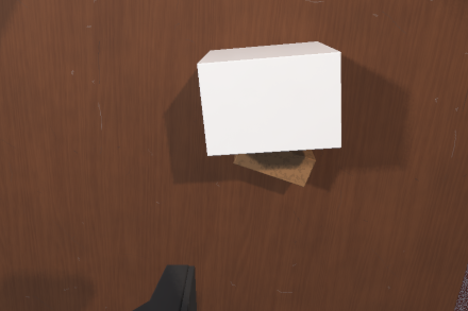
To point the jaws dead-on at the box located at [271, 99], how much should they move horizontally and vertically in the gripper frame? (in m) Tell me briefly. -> 0.000 m left and 0.012 m up, roughly.
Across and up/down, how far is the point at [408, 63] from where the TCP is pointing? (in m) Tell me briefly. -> Roughly 0.139 m right and 0.027 m up.
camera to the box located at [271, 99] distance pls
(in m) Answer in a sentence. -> The box located at [271, 99] sits about 0.261 m away.
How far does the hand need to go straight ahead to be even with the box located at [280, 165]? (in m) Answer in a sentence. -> I'd say 0.226 m.
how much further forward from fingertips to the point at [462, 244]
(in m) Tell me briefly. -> About 0.254 m, forward only.
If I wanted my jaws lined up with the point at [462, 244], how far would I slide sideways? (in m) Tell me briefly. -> 0.221 m right, approximately.
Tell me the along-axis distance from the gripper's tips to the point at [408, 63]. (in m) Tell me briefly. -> Around 0.257 m to go.
